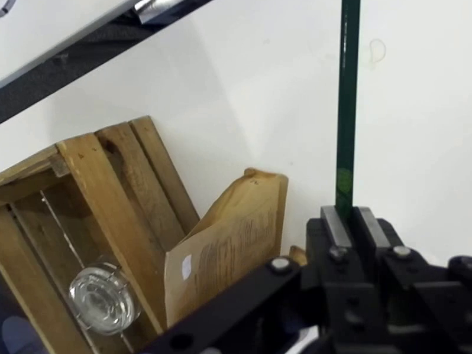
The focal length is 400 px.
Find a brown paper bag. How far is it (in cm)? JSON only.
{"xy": [233, 240], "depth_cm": 41.2}
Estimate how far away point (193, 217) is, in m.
0.541
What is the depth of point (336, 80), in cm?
42.0
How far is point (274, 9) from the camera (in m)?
0.421
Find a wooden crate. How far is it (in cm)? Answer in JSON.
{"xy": [117, 216], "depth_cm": 43.4}
